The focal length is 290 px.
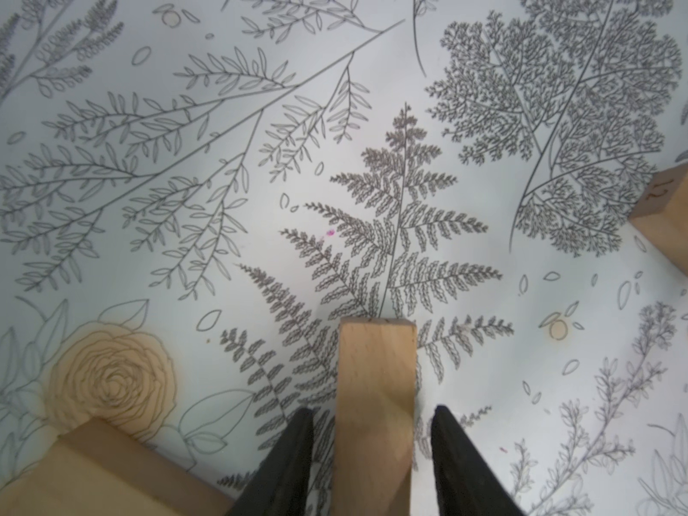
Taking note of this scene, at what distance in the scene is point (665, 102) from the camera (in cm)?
11.2

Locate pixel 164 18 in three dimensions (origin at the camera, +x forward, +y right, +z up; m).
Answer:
(0.109, -0.063, 0.080)

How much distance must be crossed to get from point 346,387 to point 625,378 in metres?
0.112

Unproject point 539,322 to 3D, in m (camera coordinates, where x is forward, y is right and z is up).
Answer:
(0.106, 0.075, -0.023)

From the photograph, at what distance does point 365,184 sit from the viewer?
0.351 ft

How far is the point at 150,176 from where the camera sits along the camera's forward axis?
0.105 meters

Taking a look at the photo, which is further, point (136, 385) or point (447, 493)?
point (136, 385)

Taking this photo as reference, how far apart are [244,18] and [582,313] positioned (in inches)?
6.52

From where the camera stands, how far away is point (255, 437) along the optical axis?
0.101 meters

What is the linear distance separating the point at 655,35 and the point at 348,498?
0.208 meters

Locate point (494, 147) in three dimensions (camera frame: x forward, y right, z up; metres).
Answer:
(0.109, 0.059, 0.041)

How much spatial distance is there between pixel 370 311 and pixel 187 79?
0.101 metres

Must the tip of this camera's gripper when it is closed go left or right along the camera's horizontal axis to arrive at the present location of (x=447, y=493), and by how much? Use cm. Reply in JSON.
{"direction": "right", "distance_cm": 2.0}

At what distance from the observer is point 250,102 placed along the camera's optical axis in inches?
4.24

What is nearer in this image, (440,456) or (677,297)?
(440,456)

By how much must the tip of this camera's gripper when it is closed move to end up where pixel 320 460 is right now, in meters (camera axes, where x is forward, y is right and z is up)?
(0.006, -0.016, -0.016)

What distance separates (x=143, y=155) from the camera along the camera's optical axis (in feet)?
0.347

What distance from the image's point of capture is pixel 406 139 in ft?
0.355

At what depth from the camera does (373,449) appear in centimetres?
8.7

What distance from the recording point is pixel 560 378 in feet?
0.344

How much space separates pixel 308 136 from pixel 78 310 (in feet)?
0.308

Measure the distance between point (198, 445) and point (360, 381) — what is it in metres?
0.059

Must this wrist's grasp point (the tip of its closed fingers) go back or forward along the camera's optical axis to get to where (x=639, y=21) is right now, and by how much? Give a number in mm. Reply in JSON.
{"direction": "forward", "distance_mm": 19}

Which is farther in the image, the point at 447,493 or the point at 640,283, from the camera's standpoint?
the point at 640,283

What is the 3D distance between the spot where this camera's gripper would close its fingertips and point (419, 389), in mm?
22
